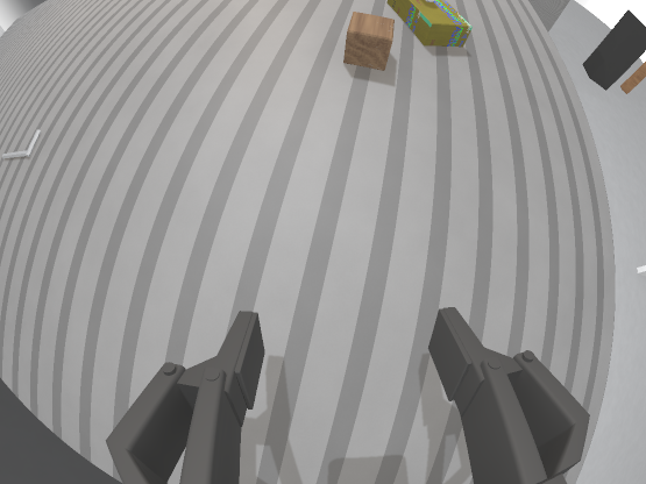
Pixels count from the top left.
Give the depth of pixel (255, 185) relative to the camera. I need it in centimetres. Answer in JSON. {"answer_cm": 16.0}
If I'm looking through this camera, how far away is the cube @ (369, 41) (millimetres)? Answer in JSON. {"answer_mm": 161}
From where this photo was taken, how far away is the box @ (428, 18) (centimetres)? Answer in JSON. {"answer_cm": 17.5}
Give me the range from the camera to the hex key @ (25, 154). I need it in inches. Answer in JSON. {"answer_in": 6.3}
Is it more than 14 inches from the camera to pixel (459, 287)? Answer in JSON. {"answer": false}
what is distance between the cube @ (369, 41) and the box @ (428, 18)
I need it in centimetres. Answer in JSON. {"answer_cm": 7.7}
